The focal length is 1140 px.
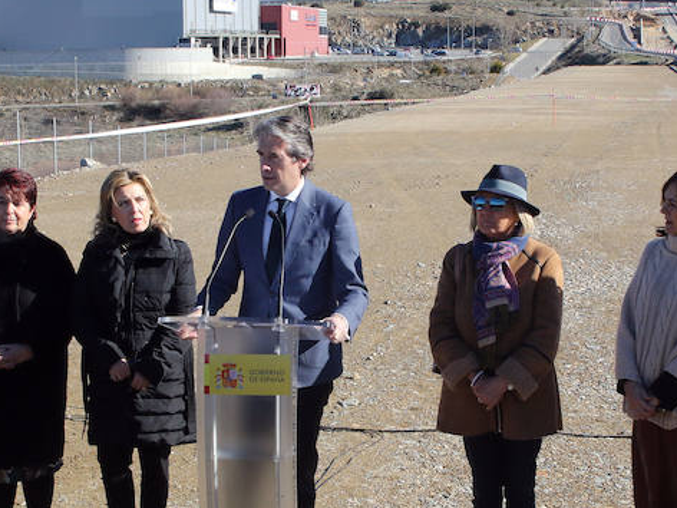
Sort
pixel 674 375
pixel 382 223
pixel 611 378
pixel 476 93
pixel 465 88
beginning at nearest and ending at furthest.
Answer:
pixel 674 375, pixel 611 378, pixel 382 223, pixel 476 93, pixel 465 88

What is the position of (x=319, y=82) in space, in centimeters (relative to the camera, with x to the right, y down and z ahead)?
(-117, -1020, 6850)

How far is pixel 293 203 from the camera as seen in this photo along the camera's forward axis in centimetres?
442

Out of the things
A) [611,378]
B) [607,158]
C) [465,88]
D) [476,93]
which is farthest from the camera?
[465,88]

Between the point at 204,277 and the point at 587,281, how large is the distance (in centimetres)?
385

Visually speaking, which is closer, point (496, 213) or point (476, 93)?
point (496, 213)

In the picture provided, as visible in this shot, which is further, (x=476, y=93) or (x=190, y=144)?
(x=476, y=93)

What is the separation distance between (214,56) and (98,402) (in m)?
75.9

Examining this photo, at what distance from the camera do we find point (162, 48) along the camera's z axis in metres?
77.4

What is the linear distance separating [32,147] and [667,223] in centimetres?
2449

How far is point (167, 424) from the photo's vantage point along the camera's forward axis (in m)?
4.61

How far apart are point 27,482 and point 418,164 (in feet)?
56.2

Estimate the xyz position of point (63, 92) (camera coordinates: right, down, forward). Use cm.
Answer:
(-1464, -859, 6073)

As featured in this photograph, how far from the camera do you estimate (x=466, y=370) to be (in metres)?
4.39

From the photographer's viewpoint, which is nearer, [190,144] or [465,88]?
[190,144]

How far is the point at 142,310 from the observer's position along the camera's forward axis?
4639 mm

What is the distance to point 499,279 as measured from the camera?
14.3ft

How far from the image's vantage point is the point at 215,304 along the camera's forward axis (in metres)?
4.53

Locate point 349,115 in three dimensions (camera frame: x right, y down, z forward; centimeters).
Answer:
(39, -510, 4243)

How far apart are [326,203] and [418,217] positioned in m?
11.1

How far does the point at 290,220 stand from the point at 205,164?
18096mm

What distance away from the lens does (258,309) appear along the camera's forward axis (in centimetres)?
440

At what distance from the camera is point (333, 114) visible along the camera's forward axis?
137 ft
